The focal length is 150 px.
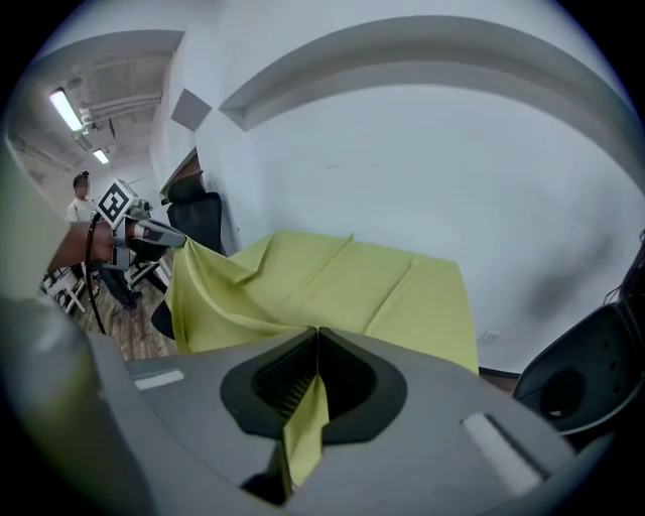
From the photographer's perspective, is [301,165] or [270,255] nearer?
[270,255]

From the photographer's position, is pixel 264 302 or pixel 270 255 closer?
pixel 264 302

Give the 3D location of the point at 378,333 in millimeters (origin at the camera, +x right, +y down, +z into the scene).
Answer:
(113, 153, 267)

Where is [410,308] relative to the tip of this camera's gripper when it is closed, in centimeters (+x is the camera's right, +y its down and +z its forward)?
(21.1, 7.0, 19.7)

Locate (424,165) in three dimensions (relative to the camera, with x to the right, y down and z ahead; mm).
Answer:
(349, -298, 407)

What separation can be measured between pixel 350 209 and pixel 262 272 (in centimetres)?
44.4

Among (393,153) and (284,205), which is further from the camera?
(284,205)

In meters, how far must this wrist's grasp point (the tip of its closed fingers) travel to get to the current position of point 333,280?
0.311

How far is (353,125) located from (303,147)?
250 mm

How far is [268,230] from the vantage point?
1055 mm

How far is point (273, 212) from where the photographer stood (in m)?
0.935

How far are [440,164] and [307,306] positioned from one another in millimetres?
593

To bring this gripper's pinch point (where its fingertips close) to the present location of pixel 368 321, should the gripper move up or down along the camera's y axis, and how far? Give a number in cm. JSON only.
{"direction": "down", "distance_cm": 8.6}

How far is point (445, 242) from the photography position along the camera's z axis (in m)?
0.476

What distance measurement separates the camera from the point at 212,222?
2.695 ft

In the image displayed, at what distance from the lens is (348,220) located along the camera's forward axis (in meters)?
0.674

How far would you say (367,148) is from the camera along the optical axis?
482 mm

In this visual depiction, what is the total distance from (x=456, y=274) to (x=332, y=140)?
26.03 inches

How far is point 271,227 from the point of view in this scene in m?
1.018

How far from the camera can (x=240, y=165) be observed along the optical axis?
798 mm

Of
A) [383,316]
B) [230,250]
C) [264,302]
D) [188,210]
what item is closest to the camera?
[383,316]

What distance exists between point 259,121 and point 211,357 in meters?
1.029

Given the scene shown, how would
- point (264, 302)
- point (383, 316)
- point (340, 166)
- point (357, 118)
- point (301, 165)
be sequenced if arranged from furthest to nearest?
1. point (301, 165)
2. point (340, 166)
3. point (357, 118)
4. point (264, 302)
5. point (383, 316)

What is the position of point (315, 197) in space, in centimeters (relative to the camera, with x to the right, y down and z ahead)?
(-2.2, -28.1, 71.2)

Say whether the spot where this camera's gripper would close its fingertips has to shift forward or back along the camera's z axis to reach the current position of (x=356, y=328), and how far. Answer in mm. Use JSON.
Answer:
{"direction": "forward", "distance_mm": 177}

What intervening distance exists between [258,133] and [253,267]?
2.536ft

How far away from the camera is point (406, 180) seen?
46.5 cm
